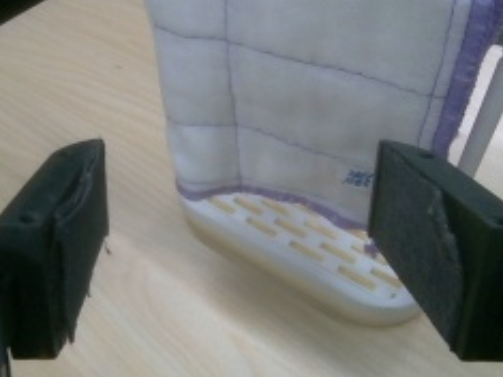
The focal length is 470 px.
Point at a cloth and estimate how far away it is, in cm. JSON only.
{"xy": [311, 43], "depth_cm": 17.2}
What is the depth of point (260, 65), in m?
0.190
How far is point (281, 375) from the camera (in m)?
0.243
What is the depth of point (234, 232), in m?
0.280
